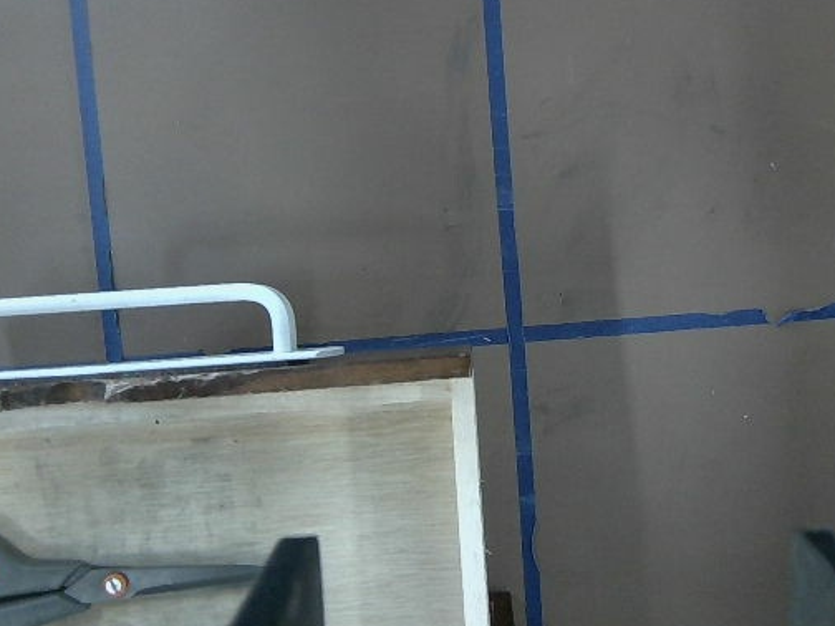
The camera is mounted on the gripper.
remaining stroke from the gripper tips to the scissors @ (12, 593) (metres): 0.181
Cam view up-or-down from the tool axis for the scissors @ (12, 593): down
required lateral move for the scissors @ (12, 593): left
